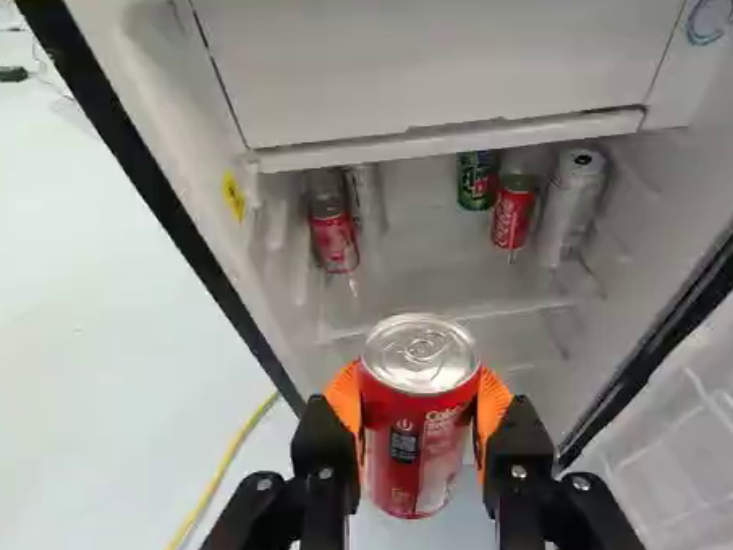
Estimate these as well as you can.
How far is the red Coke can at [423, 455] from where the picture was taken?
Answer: about 13.0 centimeters
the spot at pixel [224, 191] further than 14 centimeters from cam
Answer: yes
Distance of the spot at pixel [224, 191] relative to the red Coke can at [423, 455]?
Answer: about 23.9 centimeters
